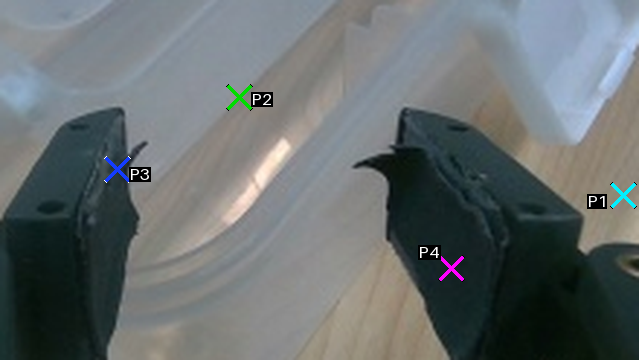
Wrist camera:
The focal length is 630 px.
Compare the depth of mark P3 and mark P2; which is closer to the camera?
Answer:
mark P3
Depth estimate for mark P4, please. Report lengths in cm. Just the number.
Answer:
8.9
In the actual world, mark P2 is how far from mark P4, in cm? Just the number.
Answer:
18.5
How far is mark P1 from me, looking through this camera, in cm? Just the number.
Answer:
24.3
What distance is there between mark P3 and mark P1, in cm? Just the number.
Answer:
20.4
